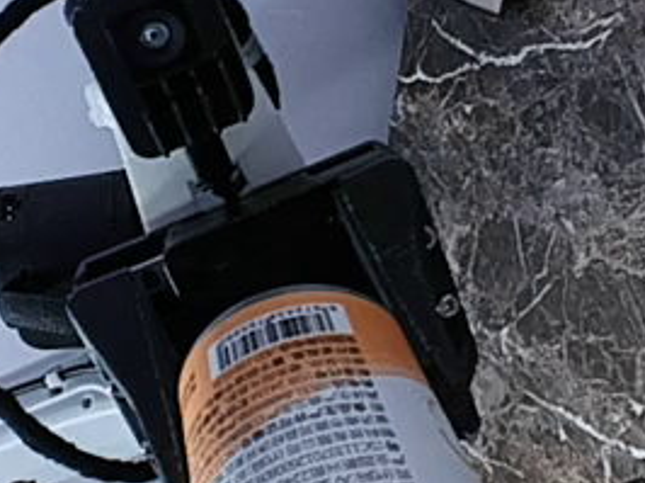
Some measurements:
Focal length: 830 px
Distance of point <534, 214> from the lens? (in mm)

530

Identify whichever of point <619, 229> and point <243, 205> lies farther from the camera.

point <619, 229>

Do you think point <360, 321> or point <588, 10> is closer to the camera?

point <360, 321>

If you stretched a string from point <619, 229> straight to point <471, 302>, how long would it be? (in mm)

167

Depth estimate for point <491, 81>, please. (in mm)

578

